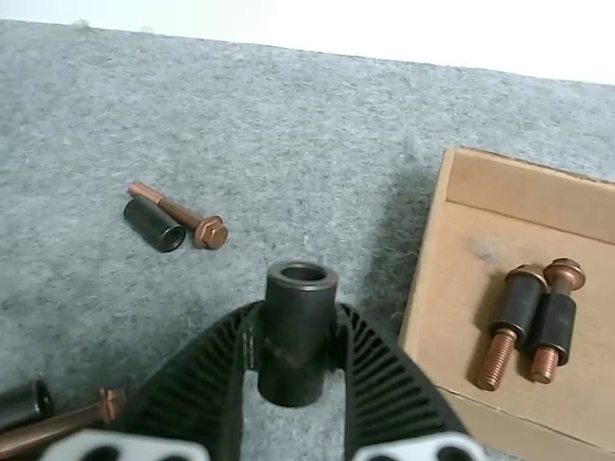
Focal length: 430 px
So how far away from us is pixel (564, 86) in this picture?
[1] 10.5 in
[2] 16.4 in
2
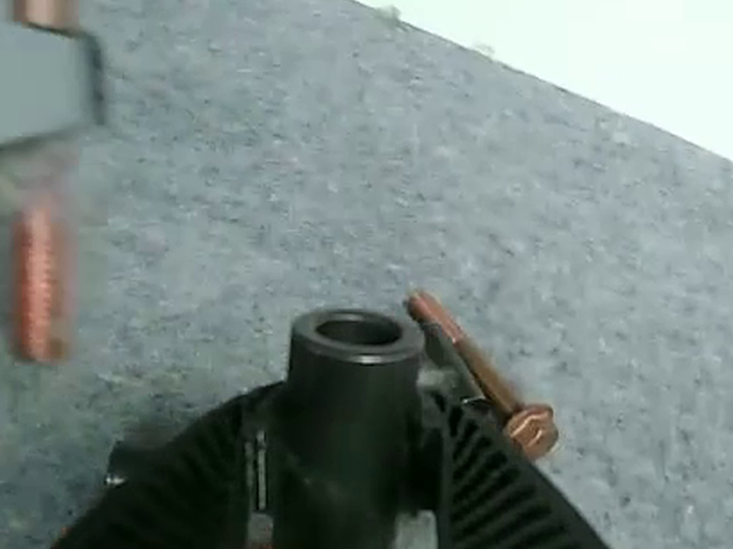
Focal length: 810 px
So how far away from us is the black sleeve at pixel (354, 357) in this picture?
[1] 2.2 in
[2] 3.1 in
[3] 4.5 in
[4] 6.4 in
3
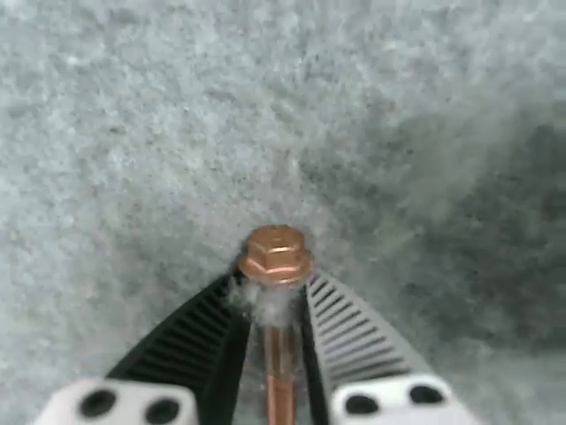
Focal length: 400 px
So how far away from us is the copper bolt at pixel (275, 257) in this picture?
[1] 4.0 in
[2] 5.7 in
1
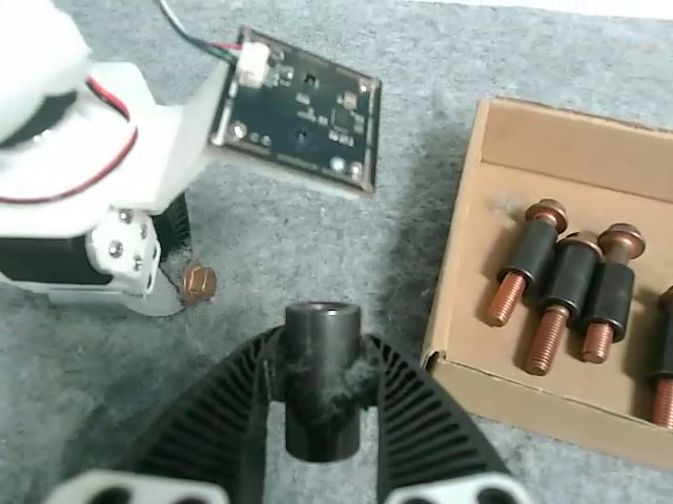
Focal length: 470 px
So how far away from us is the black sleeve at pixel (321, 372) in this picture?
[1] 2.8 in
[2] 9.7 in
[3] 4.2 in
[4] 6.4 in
3
